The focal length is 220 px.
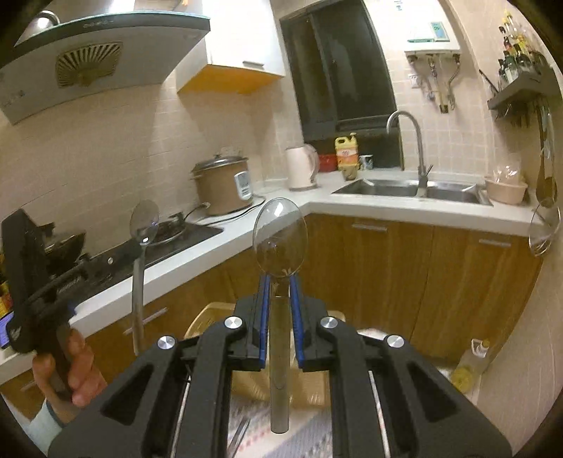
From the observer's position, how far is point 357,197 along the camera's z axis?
2.744 ft

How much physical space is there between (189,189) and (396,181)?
1.125 meters

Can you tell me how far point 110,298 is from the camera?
1.243 ft

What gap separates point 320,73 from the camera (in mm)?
1232

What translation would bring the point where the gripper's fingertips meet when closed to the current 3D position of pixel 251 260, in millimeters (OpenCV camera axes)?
(-101, 66, 586)

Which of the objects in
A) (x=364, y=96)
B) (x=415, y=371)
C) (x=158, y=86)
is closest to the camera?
(x=415, y=371)

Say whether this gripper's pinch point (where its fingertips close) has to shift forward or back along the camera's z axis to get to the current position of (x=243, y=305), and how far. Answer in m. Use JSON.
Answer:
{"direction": "back", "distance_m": 0.036}

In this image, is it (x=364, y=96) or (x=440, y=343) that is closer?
(x=440, y=343)

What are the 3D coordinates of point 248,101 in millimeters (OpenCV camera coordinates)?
(-226, -882, 1300)

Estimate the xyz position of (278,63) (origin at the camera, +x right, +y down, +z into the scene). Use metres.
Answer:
(-0.016, -0.964, 0.999)

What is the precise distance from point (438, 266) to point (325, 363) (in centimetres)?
80.2

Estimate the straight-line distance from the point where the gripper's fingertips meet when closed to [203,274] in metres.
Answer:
0.512

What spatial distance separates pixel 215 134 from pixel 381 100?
1.031 m

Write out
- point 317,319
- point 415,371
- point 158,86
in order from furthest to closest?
point 158,86 → point 317,319 → point 415,371

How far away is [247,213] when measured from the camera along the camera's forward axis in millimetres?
880

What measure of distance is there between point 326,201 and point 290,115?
33.08 inches

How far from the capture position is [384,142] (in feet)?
3.792

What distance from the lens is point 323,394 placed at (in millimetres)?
210

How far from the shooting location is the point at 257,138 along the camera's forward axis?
1.395m

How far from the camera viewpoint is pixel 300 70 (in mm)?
1314

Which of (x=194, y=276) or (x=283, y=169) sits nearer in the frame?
(x=194, y=276)

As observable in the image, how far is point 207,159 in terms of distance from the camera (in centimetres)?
115.7

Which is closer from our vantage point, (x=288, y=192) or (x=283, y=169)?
(x=288, y=192)

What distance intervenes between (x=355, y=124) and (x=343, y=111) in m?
0.125

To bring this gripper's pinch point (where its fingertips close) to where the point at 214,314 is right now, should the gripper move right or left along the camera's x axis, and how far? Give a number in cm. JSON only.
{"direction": "left", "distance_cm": 9.4}

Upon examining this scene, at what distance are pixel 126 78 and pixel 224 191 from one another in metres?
0.763

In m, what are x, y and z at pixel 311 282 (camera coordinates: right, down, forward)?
(0.145, 0.252, 1.012)
